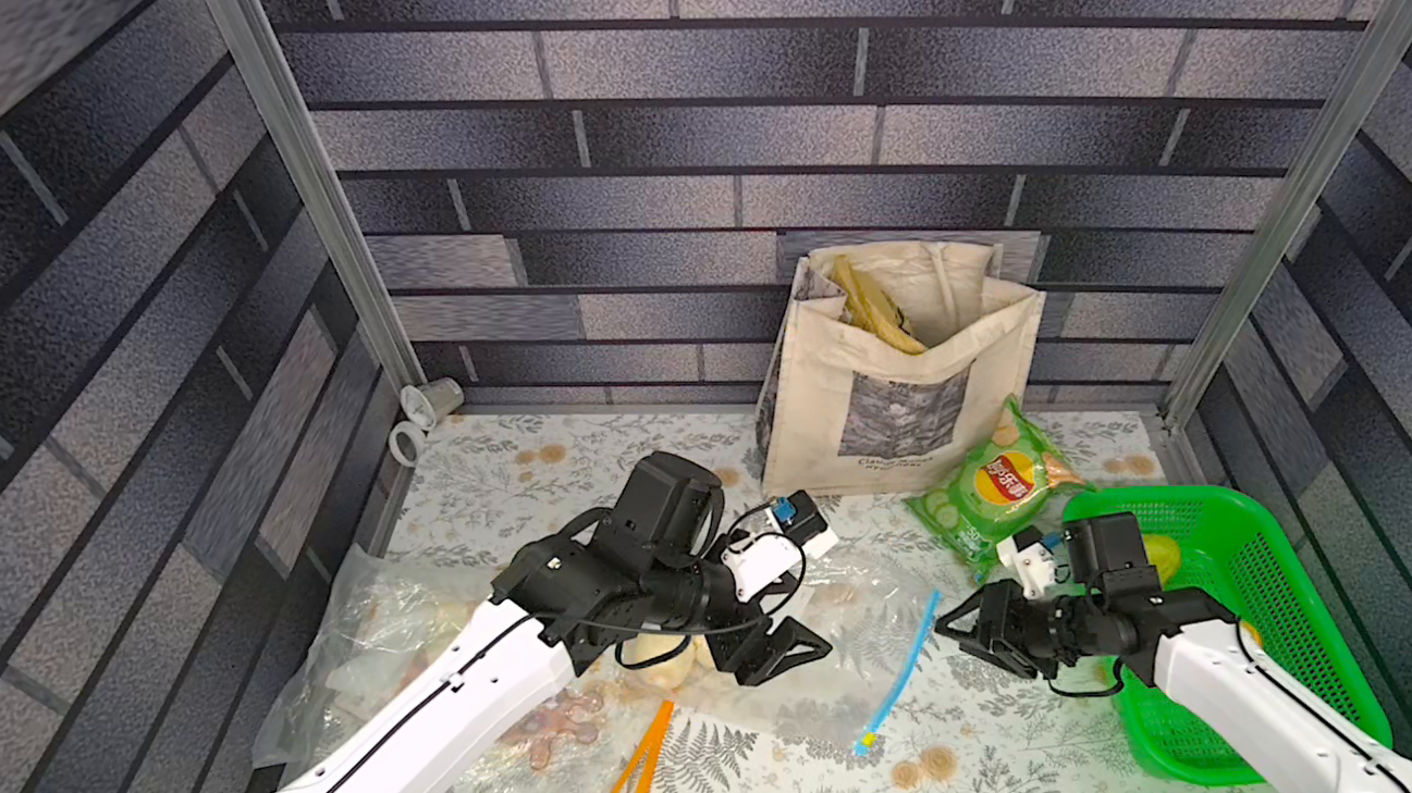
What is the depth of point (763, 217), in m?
1.027
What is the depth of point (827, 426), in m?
1.028
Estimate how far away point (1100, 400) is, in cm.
127.6
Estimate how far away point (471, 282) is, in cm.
109.3
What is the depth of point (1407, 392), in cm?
82.3
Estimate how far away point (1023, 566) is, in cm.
80.9
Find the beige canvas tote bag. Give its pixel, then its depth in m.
(845, 414), 1.010 m
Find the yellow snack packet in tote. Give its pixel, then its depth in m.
(871, 307), 0.967 m
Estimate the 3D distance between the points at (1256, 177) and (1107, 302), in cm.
22.7
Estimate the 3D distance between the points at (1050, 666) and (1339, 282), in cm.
58.9
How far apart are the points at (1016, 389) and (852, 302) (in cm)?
24.7
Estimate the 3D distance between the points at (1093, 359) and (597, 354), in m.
0.761
